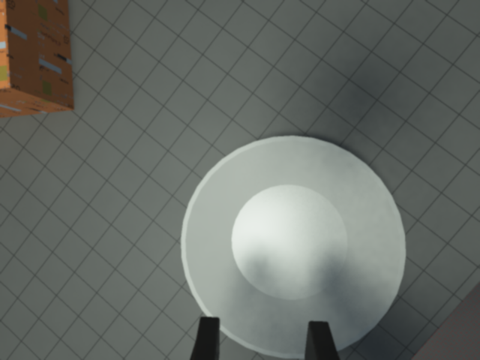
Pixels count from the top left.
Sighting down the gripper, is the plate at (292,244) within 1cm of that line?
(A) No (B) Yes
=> (A) No
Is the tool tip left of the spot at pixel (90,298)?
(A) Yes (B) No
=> (B) No
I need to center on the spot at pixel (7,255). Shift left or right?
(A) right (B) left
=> (B) left
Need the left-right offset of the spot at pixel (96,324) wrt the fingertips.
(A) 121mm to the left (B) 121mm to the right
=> (A) 121mm to the left
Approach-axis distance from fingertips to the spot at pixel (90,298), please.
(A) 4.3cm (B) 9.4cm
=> (B) 9.4cm
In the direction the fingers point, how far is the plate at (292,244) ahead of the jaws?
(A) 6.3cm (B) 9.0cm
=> (B) 9.0cm
